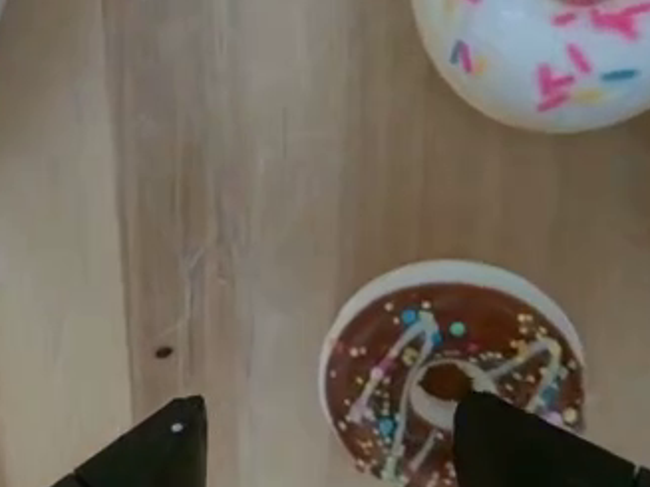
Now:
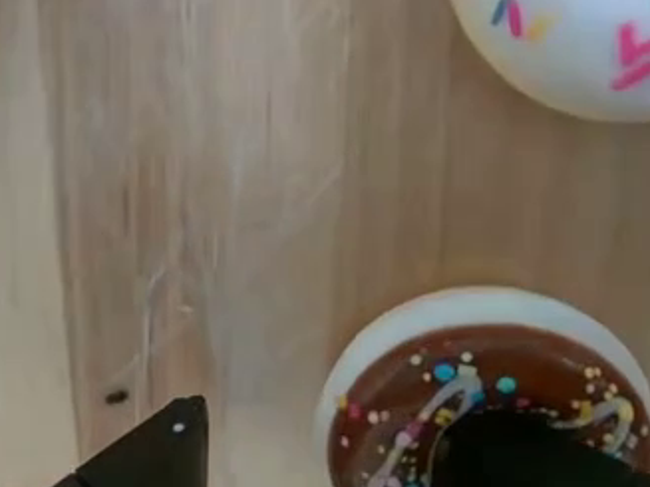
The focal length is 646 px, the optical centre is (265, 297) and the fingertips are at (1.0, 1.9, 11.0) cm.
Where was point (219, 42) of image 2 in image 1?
[246, 69]
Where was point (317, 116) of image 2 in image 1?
[322, 126]
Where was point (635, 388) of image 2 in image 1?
[561, 331]
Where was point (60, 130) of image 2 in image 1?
[121, 137]
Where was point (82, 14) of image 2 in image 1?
[139, 48]
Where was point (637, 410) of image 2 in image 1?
[564, 347]
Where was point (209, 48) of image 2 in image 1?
[238, 73]
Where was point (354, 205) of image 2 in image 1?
[352, 196]
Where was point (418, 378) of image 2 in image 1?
[390, 322]
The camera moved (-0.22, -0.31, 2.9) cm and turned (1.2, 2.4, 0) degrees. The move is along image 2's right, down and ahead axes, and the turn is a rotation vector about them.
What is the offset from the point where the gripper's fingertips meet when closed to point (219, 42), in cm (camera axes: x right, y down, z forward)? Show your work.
Match in image 1: (246, 69)
Lens distortion: small
With the camera's turn undone = (246, 69) rotated by (-1.2, -2.4, 0) degrees = (219, 84)
Parallax in y = 84 - 42 = 42 px
Pixels from centre = 84 - 297 = -213 px
Depth = (focal length * move down - pixels from centre * move ahead) / parallax = (646 * (-0.31) - (-213) * 2.9) / 42 = (-200.26 - (-617.7)) / 42 = 417.44 / 42 = 9.9 cm
Right of the camera = (x - centre x) * depth / focal length = (219 - 265) * 9.9 / 646 = -0.7 cm
Down from the camera = (y - centre y) * depth / focal length = (42 - 297) * 9.9 / 646 = -3.9 cm
Offset = (right, down, depth) - fingertips = (-0.7, -3.9, 9.9) - (1.0, 1.9, 11.0) = (-1.7, -5.8, -1.1) cm
Between the fingers? no
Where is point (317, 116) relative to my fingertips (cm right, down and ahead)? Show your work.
Match in image 1: (322, 126)
Lens distortion: small
With the camera's turn undone = (322, 126) rotated by (-1.2, -2.4, 0) degrees = (295, 141)
Parallax in y = 141 - 116 = 25 px
Pixels from centre = 141 - 297 = -156 px
Depth = (focal length * move down - pixels from centre * move ahead) / parallax = (646 * (-0.31) - (-156) * 2.9) / 25 = (-200.26 - (-452.4)) / 25 = 252.14 / 25 = 10.1 cm
Right of the camera = (x - centre x) * depth / focal length = (317 - 265) * 10.1 / 646 = 0.8 cm
Down from the camera = (y - centre y) * depth / focal length = (116 - 297) * 10.1 / 646 = -2.8 cm
Offset = (right, down, depth) - fingertips = (0.8, -2.8, 10.1) - (1.0, 1.9, 11.0) = (-0.2, -4.7, -0.9) cm
Between the fingers? no
